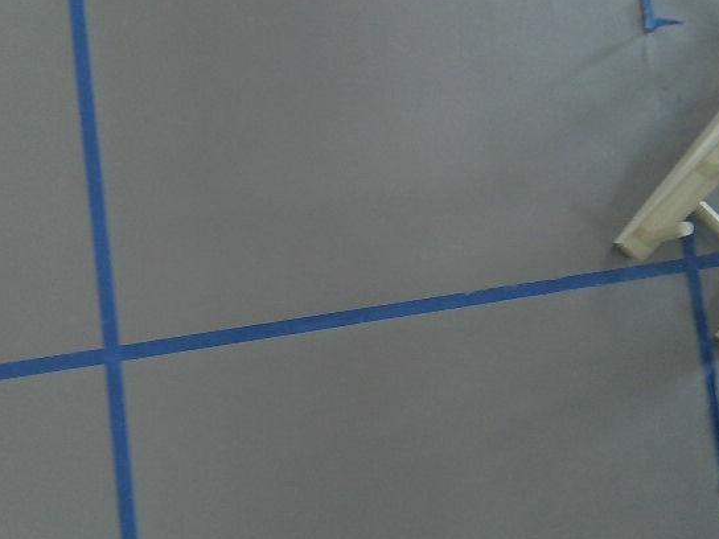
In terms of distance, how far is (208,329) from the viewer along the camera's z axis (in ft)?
1.314

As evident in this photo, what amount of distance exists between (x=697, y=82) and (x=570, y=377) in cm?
24.0

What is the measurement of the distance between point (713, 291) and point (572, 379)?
12.5 centimetres

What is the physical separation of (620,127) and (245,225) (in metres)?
0.280

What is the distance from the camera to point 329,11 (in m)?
0.430

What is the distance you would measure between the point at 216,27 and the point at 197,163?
9.6 centimetres

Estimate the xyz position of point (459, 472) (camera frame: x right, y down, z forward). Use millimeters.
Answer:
(67, 137, 416)

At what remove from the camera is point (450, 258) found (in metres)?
0.428

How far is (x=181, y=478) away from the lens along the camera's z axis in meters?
0.390

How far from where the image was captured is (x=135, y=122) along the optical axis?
40.5 cm

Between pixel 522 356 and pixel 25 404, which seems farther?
pixel 522 356

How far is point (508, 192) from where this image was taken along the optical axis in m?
0.438

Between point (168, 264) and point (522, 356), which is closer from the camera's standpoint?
point (168, 264)

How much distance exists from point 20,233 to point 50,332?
0.221 ft

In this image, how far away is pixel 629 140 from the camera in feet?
1.487

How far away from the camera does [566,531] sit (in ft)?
1.389

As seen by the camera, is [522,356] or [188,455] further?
[522,356]

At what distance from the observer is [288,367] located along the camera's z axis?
1.332 ft

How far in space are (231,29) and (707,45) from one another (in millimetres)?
352

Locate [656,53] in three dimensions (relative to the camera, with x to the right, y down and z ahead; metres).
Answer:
(0.220, -0.160, 0.462)

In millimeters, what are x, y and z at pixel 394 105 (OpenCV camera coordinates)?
(24, -115, 431)
